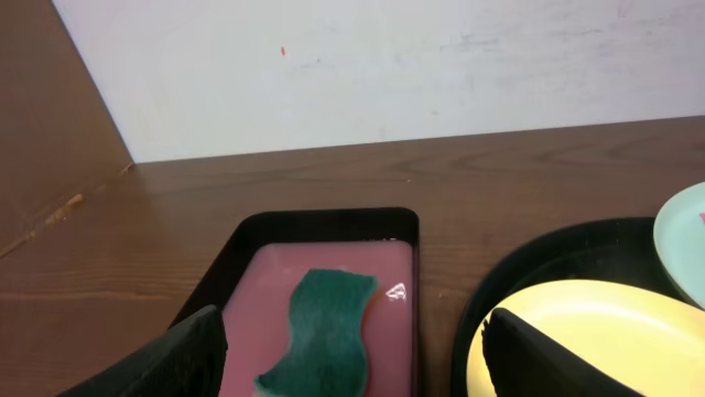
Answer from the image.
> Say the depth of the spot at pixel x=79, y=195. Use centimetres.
About 58.6 cm
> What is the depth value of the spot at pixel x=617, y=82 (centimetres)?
About 52.5 cm
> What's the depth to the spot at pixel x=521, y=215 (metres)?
About 0.390 m
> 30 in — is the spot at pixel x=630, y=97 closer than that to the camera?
Yes
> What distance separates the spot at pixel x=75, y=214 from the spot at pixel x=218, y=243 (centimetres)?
About 29.8 cm
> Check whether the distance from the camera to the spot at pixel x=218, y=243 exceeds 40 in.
No
